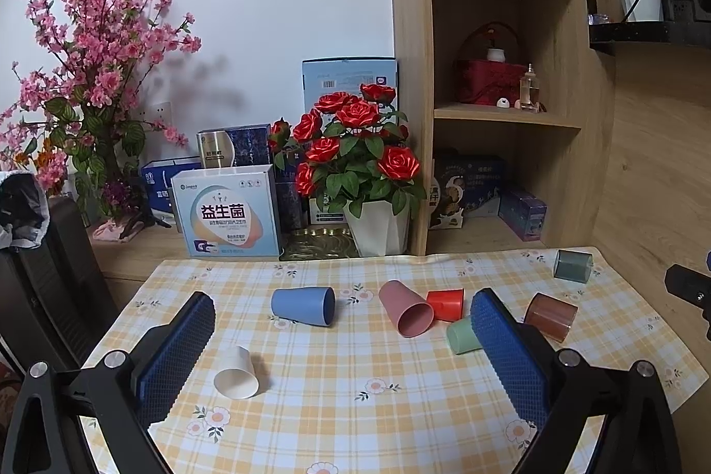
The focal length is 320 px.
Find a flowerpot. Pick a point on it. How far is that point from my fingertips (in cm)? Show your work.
Where the fingertips would meet: pixel (340, 283), depth: about 13.1 cm
Flowerpot: pixel (378, 231), depth: about 72.8 cm
Ahead = object depth - fingertip depth = 72.8 - 13.1 = 59.7 cm
Right of the fingertips: about 8.7 cm
Down from the fingertips: about 3.7 cm
Distance = sqrt(ahead^2 + right^2 + down^2) = sqrt(59.7^2 + 8.7^2 + 3.7^2) = 60.4 cm
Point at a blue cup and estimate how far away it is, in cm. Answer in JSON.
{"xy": [310, 304], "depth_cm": 53.1}
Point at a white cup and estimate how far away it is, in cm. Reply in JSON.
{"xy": [235, 380], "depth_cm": 41.5}
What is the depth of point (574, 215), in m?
0.701
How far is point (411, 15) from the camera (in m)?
0.635
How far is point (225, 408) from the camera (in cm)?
37.5
